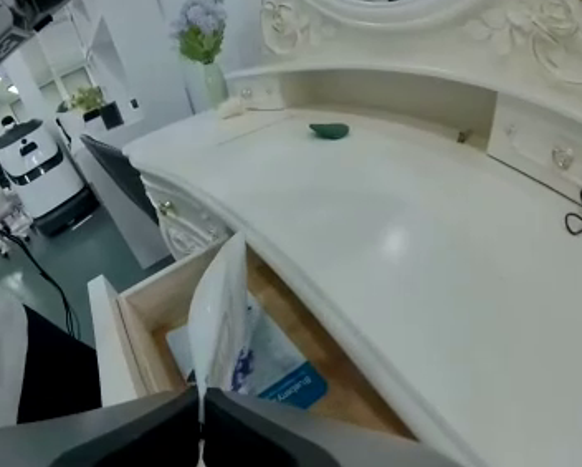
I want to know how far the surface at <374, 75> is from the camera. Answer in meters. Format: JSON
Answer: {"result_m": 0.446}
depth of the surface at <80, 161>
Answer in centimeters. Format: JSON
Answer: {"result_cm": 82.6}
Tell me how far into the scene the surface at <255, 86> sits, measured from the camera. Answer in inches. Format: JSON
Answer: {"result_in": 20.9}
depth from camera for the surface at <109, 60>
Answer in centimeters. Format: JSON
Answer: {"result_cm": 105.5}
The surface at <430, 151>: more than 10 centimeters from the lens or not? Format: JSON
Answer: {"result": true}
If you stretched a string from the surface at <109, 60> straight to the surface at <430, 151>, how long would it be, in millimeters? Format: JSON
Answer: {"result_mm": 1634}
